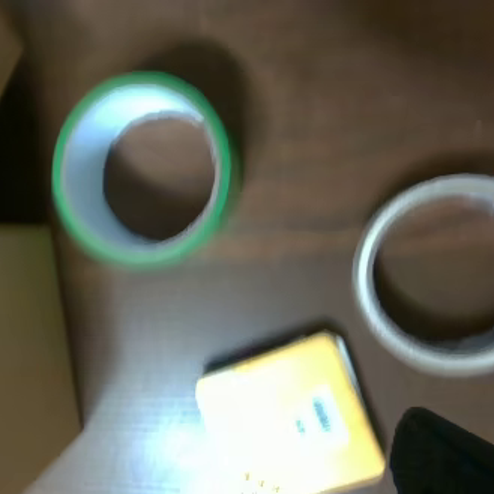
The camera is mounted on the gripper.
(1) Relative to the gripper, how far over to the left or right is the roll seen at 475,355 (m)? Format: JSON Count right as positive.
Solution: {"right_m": 0.143}
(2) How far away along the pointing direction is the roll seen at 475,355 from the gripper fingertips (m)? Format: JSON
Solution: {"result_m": 0.123}
